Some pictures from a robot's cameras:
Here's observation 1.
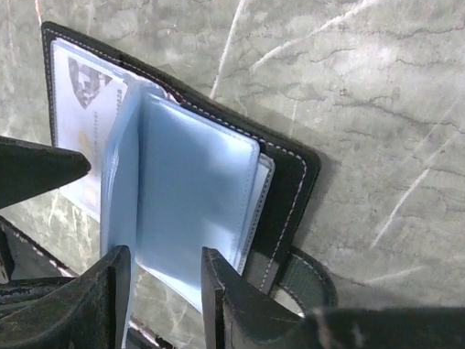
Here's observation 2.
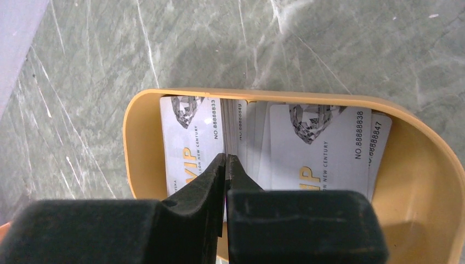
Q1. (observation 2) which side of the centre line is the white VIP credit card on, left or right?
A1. right

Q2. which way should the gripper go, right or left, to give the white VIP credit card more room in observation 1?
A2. right

